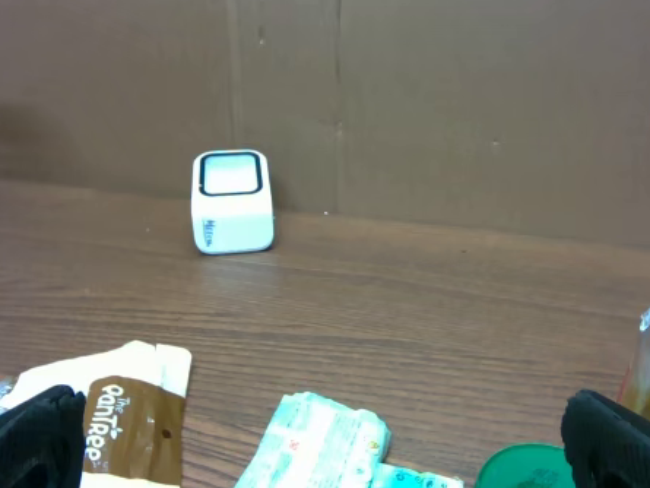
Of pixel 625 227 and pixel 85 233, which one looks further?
pixel 85 233

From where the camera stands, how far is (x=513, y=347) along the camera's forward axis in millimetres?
395

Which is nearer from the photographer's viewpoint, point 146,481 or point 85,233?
point 146,481

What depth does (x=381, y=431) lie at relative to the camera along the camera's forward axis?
0.936 ft

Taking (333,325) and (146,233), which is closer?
(333,325)

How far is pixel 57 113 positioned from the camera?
72.0 centimetres

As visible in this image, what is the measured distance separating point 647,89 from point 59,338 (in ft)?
2.037

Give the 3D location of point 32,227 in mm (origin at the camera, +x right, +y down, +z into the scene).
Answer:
(-379, -22, 621)

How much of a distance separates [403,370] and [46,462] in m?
0.313

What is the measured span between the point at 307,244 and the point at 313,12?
10.73 inches

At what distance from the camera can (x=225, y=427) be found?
0.322 meters

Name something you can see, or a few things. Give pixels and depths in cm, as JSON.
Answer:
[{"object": "cardboard wall", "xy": [460, 79], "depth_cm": 53.3}]

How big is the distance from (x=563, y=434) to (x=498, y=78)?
502 millimetres

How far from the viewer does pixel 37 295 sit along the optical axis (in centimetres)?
47.2

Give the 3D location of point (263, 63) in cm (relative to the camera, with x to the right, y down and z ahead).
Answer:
(-7.7, -22.7, 59.4)

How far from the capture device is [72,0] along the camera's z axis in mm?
635

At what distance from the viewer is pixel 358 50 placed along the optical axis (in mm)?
553

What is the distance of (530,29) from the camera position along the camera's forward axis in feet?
1.613
